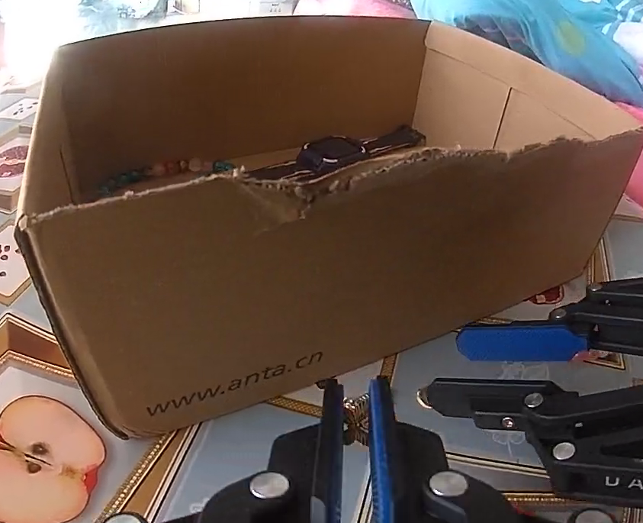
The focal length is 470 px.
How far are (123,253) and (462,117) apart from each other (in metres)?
0.316

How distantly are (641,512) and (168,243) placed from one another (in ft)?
0.759

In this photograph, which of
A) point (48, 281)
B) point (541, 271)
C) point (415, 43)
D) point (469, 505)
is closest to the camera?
point (469, 505)

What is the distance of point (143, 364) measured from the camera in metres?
0.151

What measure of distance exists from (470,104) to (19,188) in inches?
14.43

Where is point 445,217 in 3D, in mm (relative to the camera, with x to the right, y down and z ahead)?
(47, -17, 174)

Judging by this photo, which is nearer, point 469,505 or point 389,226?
point 469,505

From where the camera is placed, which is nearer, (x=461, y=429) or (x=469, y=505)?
(x=469, y=505)

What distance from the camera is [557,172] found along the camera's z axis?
191mm

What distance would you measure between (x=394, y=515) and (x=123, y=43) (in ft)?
1.017

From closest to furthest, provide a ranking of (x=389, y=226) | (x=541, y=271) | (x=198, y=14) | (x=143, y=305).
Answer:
(x=143, y=305), (x=389, y=226), (x=541, y=271), (x=198, y=14)

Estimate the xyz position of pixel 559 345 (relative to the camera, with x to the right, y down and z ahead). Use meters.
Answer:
(0.105, 0.037, 0.186)

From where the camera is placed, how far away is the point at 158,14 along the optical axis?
1845mm

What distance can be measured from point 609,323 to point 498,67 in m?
0.224

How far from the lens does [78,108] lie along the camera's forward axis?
277 mm

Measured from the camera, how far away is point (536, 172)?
0.183m

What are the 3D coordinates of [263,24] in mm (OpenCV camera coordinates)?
(-44, -172, 308)

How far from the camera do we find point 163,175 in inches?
13.12

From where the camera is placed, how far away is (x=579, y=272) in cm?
28.4

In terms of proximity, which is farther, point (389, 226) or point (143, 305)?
point (389, 226)

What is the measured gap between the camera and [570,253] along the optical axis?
0.257m

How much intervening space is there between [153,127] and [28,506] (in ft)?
0.848

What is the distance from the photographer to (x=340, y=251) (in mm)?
159
